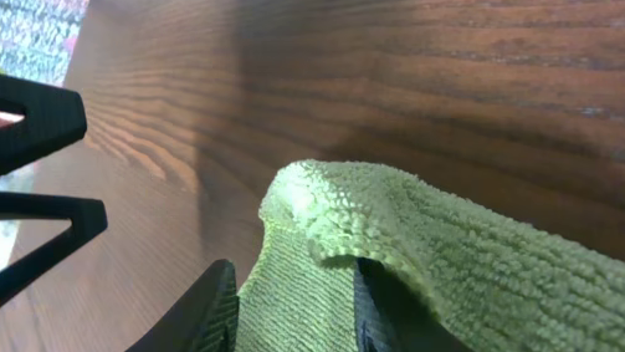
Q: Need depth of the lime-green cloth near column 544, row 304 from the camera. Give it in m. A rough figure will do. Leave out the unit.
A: 0.09
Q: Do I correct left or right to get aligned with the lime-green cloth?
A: right
